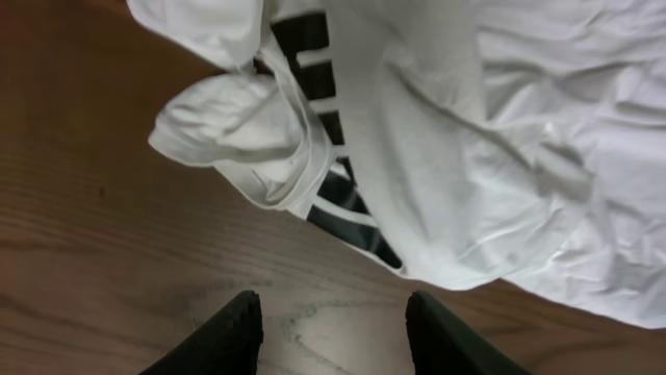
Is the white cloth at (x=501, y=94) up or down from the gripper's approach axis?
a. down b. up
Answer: b.
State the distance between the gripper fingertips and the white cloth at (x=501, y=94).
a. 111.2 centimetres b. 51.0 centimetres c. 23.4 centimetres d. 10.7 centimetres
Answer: c.
